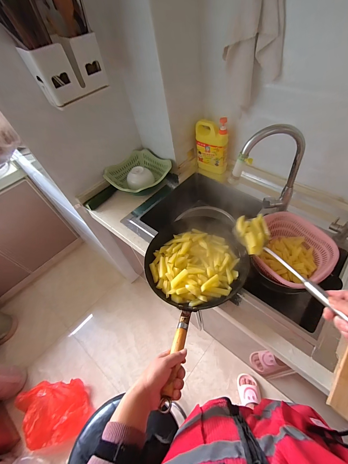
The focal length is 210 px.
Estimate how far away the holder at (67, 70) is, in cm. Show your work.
Edge pixels: (28, 70), (99, 47)
Real size ≈ 22.2 cm
Size in the image = √((99 − 28)² + (70 − 47)²) = 75 px
Depth = focal length × real size / size in the image = 210 × 22.2 / 75 = 62.2 cm
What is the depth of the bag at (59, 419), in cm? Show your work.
Edge pixels: (22, 424), (92, 405)
Real size ≈ 36.8 cm
Size in the image = √((92 − 22)² + (424 − 405)²) = 73 px
Depth = focal length × real size / size in the image = 210 × 36.8 / 73 = 105.9 cm
